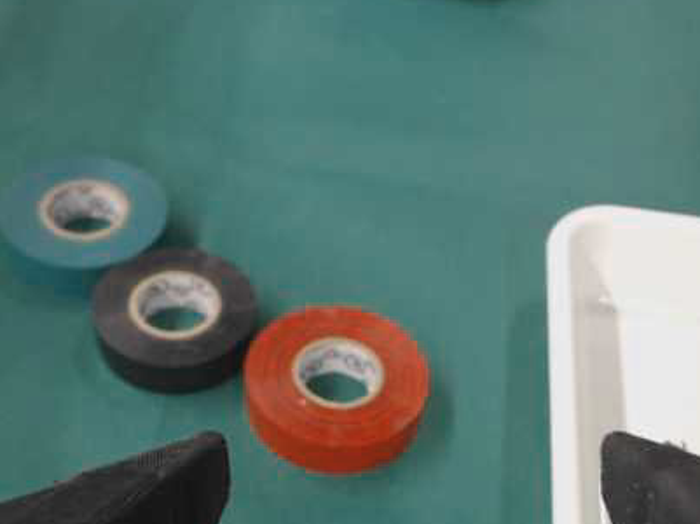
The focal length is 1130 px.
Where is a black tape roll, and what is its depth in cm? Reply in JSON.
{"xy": [156, 357], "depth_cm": 44.0}
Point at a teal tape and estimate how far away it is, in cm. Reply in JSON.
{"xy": [82, 212], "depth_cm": 50.0}
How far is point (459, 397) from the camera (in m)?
0.470
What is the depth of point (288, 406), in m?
0.432
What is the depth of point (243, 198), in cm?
52.4
